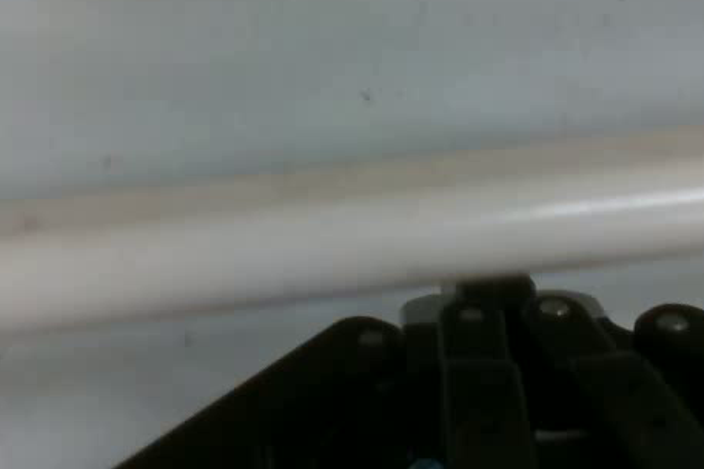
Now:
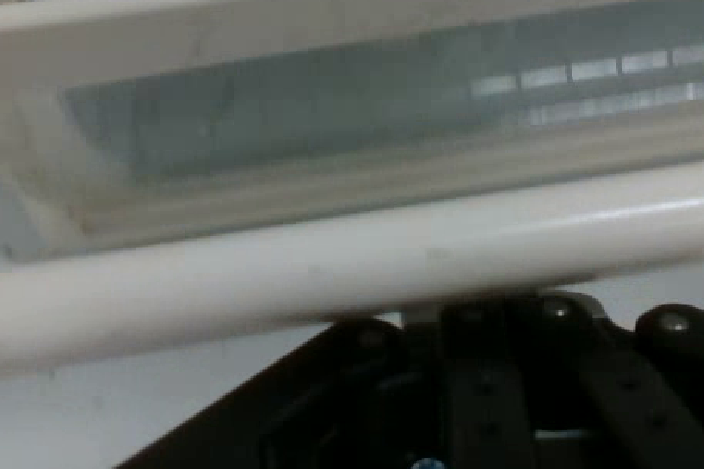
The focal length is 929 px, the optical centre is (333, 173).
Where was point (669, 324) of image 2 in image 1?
on the gripper
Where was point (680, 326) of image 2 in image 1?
on the gripper
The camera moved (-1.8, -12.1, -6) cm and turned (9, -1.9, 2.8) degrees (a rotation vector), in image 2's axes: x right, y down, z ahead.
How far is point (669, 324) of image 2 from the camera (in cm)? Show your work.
Match in image 1: it moves with the camera, so can't triangulate
Depth by eye: about 14.1 cm
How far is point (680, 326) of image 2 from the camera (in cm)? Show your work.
Match in image 1: it moves with the camera, so can't triangulate
Depth by eye: about 14.0 cm
